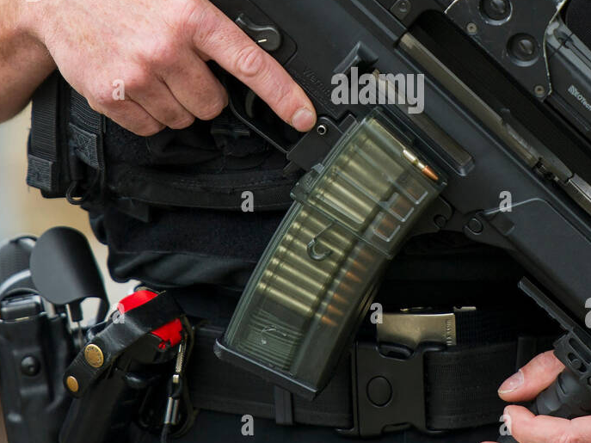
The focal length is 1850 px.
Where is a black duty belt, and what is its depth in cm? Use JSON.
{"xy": [389, 376], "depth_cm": 119.1}
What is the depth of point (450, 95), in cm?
117.5
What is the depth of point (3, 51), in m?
1.247
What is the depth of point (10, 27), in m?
1.228
